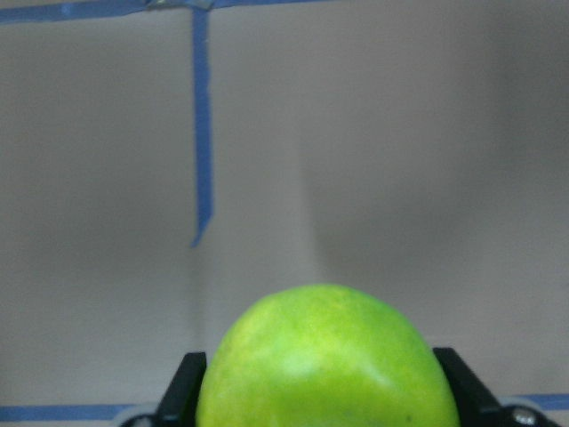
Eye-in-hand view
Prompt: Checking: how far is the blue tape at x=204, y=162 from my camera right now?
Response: I'd estimate 25.6 cm.

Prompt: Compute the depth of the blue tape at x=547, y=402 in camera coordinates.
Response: It's 26.2 cm away.

